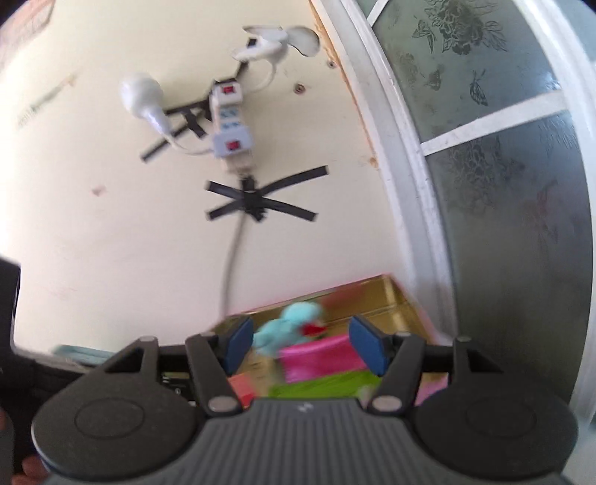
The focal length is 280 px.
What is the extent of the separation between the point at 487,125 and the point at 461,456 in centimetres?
34.7

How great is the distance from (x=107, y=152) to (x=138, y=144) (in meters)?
0.08

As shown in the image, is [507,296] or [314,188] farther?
[314,188]

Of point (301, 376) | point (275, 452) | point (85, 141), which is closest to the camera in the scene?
point (275, 452)

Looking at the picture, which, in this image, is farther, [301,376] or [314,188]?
[314,188]

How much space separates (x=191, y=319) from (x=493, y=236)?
52.0 centimetres

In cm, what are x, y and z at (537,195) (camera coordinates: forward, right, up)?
(21.4, 24.9, 6.8)

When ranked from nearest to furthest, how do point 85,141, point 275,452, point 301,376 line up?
point 275,452, point 301,376, point 85,141

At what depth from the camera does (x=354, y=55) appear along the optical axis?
41.6cm

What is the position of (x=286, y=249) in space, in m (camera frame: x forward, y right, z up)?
(0.489, -0.033, 0.018)

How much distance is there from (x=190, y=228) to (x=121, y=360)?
433 mm

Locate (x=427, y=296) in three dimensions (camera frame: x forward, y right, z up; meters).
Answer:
(0.492, 0.235, -0.071)

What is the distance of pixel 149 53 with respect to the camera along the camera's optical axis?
0.41m

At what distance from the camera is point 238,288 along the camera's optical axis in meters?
0.49

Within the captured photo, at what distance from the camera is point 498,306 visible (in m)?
0.34

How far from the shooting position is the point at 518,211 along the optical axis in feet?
0.83

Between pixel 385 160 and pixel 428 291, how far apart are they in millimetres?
254

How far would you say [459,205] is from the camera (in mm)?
368

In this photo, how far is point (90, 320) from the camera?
1.507 feet

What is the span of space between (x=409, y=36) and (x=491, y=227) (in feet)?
1.02

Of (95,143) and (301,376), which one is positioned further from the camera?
(95,143)

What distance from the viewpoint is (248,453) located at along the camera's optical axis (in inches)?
1.64

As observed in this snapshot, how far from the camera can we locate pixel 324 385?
0.25 metres
